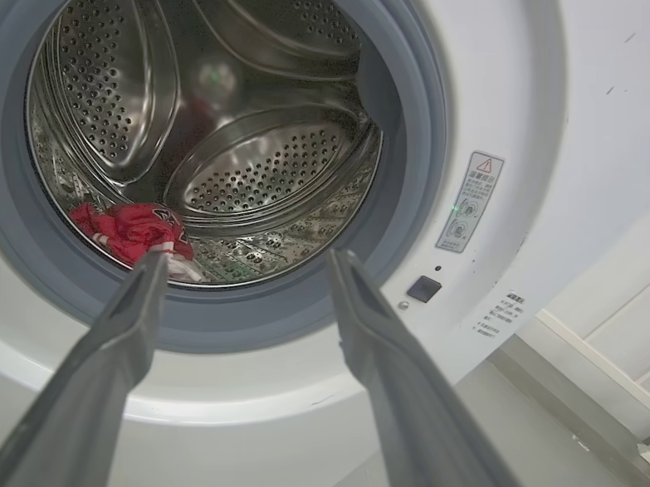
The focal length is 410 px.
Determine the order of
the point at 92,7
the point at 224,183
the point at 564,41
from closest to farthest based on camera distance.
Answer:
the point at 564,41 → the point at 92,7 → the point at 224,183

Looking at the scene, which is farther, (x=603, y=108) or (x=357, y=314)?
(x=603, y=108)

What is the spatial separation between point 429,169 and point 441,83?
60 millimetres

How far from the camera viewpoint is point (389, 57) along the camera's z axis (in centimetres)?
26.0

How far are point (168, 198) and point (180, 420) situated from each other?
415 millimetres

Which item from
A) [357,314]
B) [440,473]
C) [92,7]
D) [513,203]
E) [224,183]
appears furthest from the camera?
[224,183]

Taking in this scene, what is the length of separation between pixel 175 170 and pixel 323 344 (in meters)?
0.431

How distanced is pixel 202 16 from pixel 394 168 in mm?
406

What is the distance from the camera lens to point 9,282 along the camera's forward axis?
296 millimetres

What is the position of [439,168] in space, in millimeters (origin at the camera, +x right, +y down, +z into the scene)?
(81, -54, 314)

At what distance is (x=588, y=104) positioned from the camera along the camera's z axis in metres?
0.289

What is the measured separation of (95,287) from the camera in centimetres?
33.3

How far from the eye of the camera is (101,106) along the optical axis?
598mm

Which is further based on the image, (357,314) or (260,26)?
(260,26)

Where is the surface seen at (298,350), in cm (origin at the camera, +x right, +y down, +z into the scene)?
(-2.7, 10.3, 39.6)

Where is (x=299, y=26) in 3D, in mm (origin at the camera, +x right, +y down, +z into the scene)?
(-38, -317, 593)

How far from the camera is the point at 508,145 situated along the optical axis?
1.033 feet

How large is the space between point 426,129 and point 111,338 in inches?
10.35

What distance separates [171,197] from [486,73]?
21.89 inches

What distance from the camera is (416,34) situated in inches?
10.03

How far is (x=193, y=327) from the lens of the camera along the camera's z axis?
36.0 cm

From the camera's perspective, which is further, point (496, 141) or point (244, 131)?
point (244, 131)

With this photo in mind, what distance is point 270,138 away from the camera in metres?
0.677
